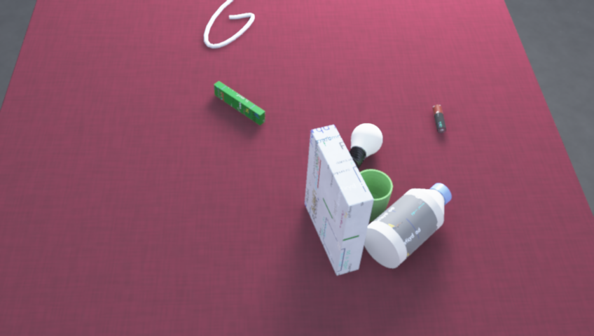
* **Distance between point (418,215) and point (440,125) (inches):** 9
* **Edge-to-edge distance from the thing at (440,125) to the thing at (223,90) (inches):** 11
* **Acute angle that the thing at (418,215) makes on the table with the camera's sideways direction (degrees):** 45
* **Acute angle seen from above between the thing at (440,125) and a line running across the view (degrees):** 89
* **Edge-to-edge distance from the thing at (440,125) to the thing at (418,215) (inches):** 5
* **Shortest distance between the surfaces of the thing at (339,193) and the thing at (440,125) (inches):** 9
